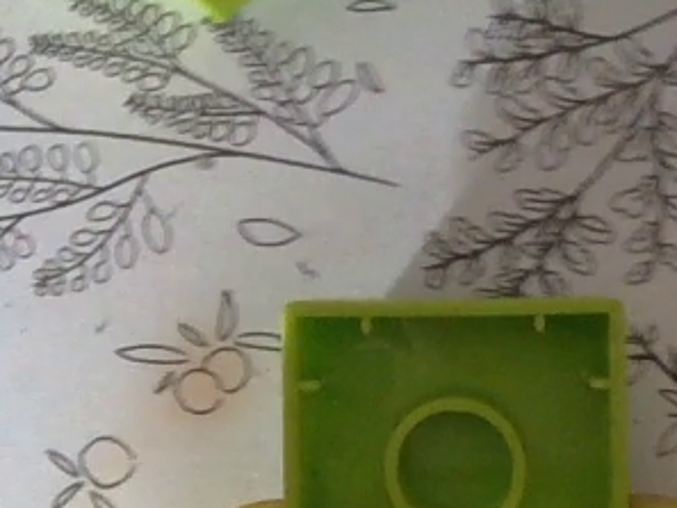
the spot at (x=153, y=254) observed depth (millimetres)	102
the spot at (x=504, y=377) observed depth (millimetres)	85
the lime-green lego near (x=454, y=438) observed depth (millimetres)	85
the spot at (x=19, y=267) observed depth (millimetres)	104
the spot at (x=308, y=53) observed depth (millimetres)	99
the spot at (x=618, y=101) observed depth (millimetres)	93
